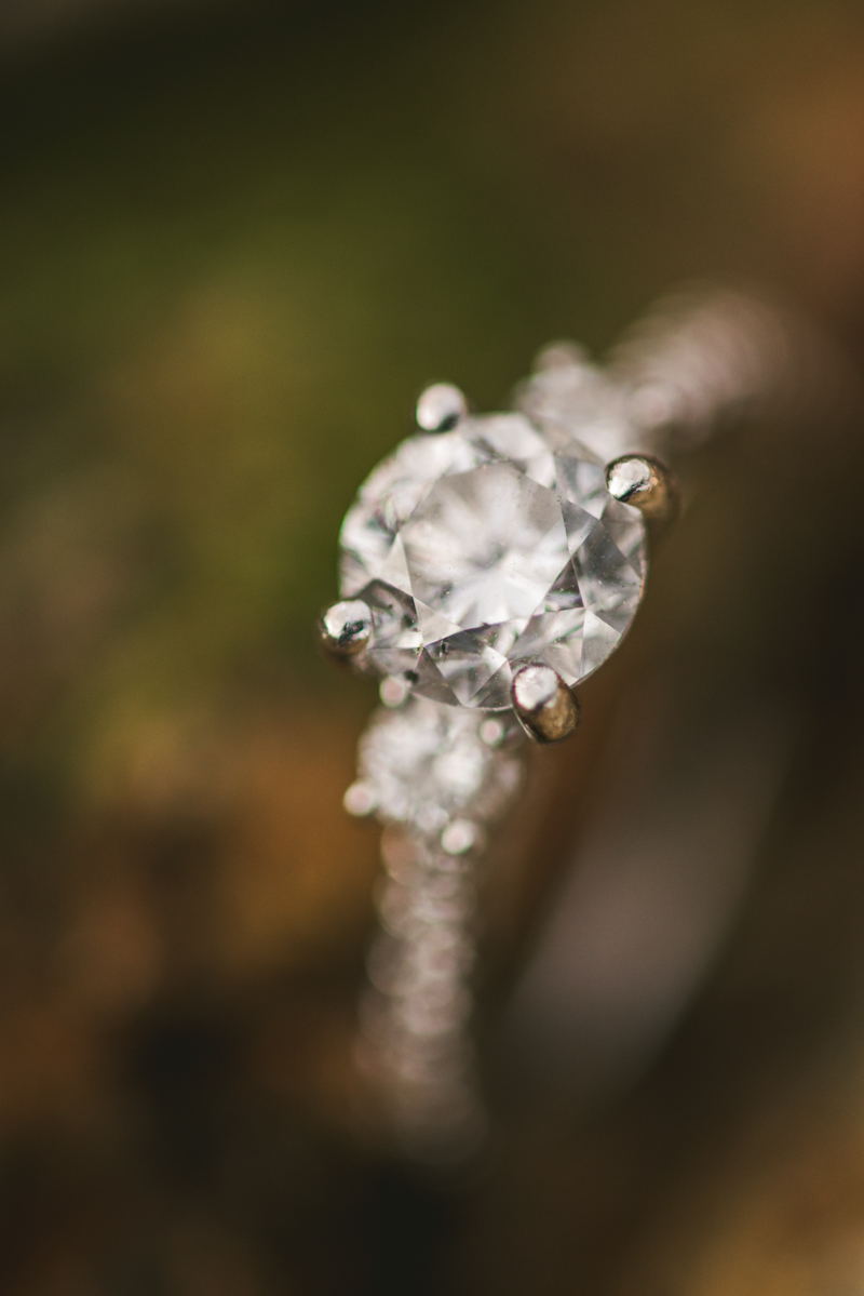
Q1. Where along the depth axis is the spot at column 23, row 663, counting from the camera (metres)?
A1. approximately 0.043 metres

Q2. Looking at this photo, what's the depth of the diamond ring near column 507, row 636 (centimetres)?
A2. approximately 2.9 centimetres

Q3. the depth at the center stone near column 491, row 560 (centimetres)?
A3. approximately 2.9 centimetres

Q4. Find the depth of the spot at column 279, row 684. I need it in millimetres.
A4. approximately 44 millimetres

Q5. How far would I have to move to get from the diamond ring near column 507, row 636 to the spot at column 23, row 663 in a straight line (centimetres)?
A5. approximately 1.8 centimetres

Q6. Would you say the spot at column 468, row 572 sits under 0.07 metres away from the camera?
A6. yes

